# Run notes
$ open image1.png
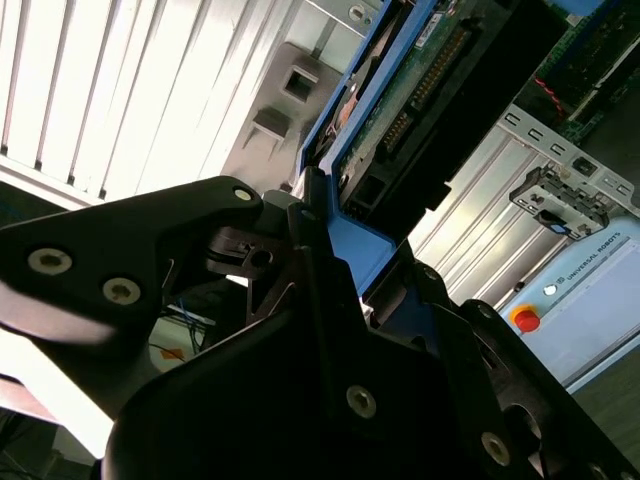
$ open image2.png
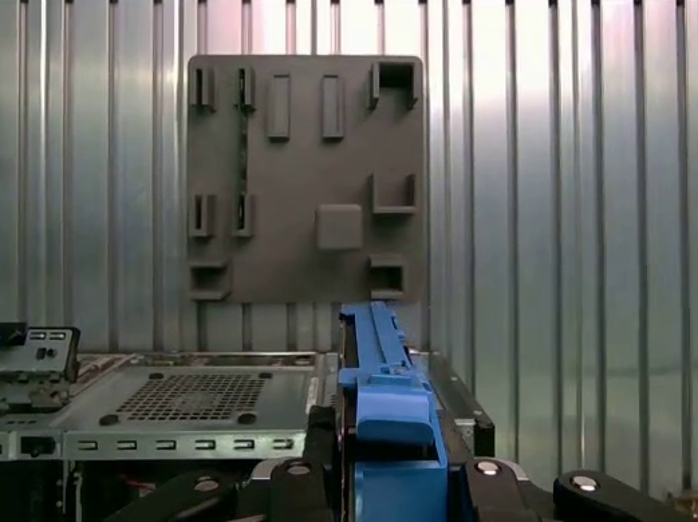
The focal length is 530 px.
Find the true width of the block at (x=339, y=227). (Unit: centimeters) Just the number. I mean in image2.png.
2.8

